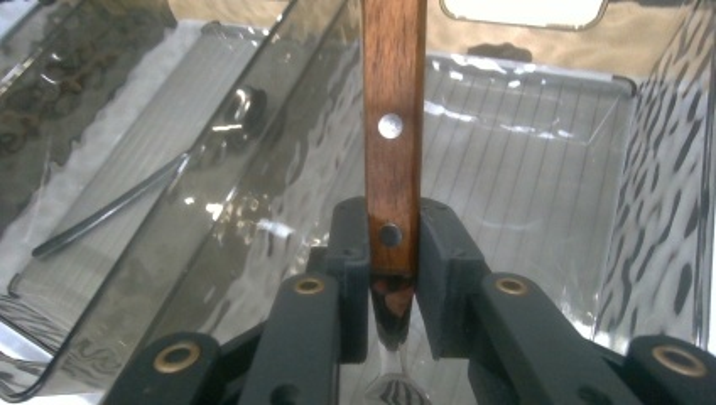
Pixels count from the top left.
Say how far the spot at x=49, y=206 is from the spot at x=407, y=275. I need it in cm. 29 cm.
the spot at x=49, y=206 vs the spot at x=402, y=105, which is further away The spot at x=49, y=206.
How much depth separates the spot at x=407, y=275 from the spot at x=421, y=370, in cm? 8 cm.
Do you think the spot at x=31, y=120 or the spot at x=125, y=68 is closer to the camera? The spot at x=31, y=120.
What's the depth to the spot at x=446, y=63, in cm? 25 cm.
